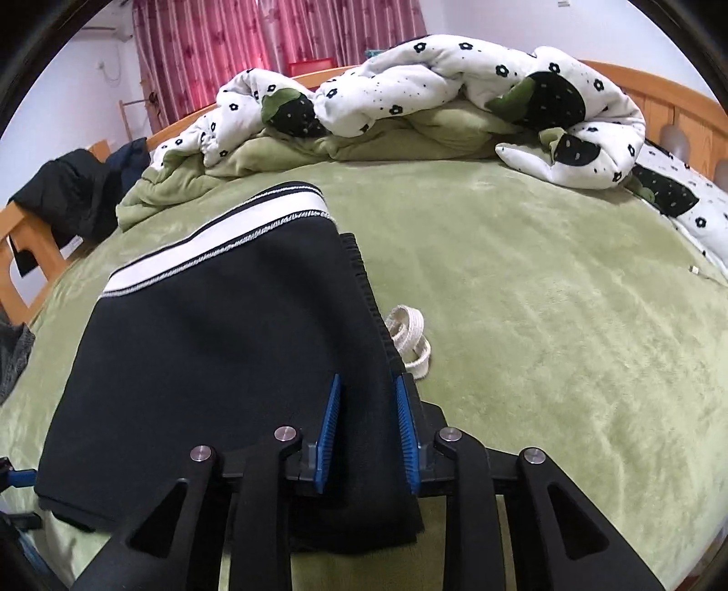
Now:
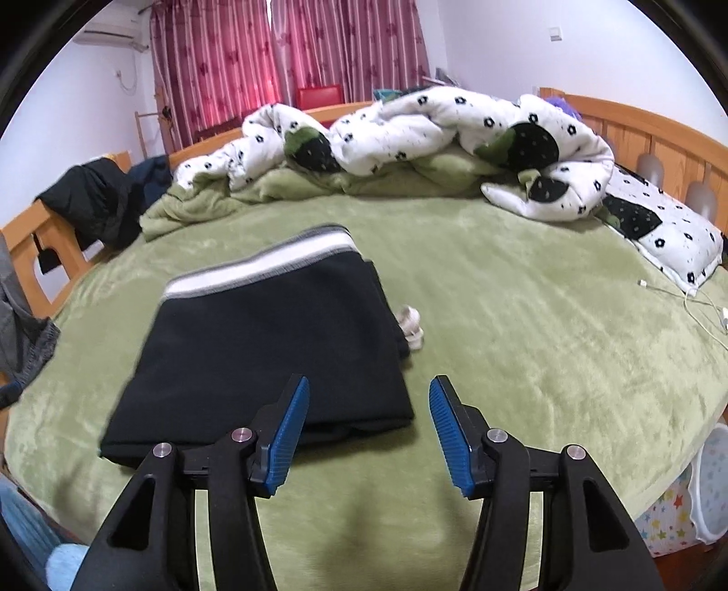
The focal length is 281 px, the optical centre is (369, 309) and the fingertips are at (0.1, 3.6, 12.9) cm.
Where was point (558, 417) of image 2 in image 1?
[628, 482]
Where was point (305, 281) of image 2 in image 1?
[253, 261]
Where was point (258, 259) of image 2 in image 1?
[198, 236]
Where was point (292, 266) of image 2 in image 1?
[235, 241]
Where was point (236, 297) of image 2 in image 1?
[171, 290]
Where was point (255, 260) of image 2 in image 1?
[195, 238]
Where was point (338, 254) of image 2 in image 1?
[298, 219]
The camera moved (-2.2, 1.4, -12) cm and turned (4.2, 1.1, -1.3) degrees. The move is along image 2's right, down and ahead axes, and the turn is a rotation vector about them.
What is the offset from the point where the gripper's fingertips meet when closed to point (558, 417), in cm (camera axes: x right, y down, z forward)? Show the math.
In image 1: (628, 482)
Lens distortion: too large to triangulate
Depth ≈ 19.9 cm
Right of the camera ≈ 17.1 cm
Down from the camera ≈ 9.8 cm
Offset = (right, down, depth) - fingertips = (17.1, 9.8, 19.9) - (0.1, 3.6, 12.9) = (17.0, 6.2, 7.0) cm
Would the fingertips close on that exact spot? no
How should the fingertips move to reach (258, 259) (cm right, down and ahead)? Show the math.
In image 1: (198, 236)
Lens distortion: too large to triangulate
Depth ≈ 32.9 cm
Right of the camera ≈ -14.0 cm
Down from the camera ≈ -6.3 cm
Offset = (right, down, depth) - fingertips = (-14.0, -6.3, 32.9) - (0.1, 3.6, 12.9) = (-14.1, -9.9, 20.0) cm
Would the fingertips close on that exact spot? no
